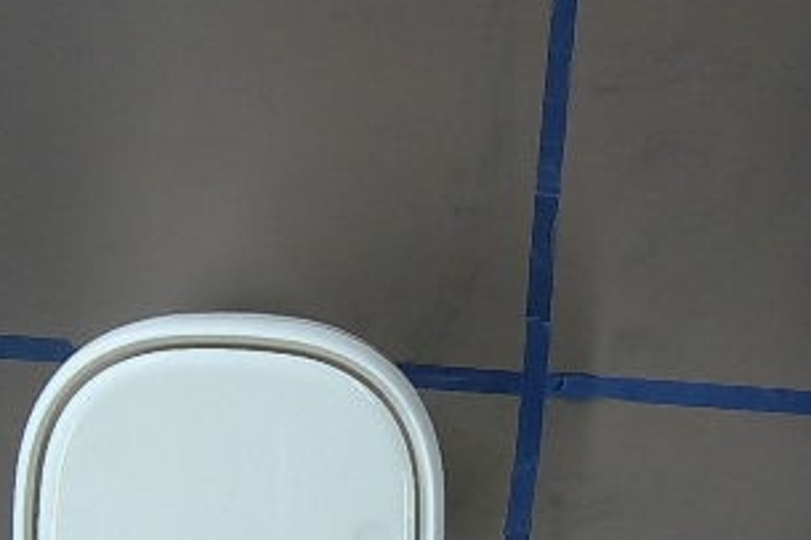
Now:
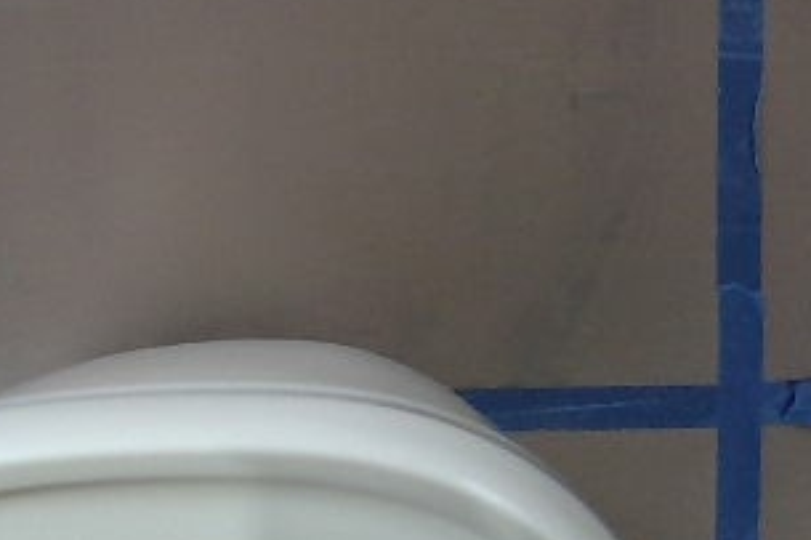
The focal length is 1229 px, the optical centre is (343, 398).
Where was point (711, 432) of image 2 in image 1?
[517, 398]
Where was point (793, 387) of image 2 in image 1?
[562, 376]
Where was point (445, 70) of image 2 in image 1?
[387, 187]
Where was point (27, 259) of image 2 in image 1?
[150, 268]
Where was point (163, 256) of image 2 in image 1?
[225, 273]
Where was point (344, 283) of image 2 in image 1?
[322, 297]
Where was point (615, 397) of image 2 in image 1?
[465, 373]
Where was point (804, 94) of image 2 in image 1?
[579, 218]
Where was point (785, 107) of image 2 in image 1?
[569, 224]
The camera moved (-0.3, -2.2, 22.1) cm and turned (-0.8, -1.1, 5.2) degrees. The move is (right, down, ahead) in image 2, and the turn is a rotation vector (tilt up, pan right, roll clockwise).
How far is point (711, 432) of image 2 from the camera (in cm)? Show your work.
Same point in image 1: (517, 398)
Lens distortion: small
Corrected for the turn = (517, 398) rotated by (0.8, 1.1, -5.2) degrees = (540, 364)
Shift in x = 540 − 711 = -171 px
Pixels from centre = 540 − 343 = 197 px
Depth = (focal length × move right − pixels from centre × move ahead) ÷ shift = (1229 × (-0.3) − 197 × 22.1) ÷ (-171) = (-368.7 − 4353.7) ÷ (-171) = -4722.4 ÷ (-171) = 27.6 cm
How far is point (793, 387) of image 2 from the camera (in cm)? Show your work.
Same point in image 1: (562, 376)
Lens distortion: small
Corrected for the turn = (562, 376) rotated by (0.8, 1.1, -5.2) degrees = (583, 338)
Shift in x = 583 − 793 = -210 px
Pixels from centre = 583 − 343 = 240 px
Depth = (focal length × move right − pixels from centre × move ahead) ÷ shift = (1229 × (-0.3) − 240 × 22.1) ÷ (-210) = (-368.7 − 5304) ÷ (-210) = -5672.7 ÷ (-210) = 27.0 cm
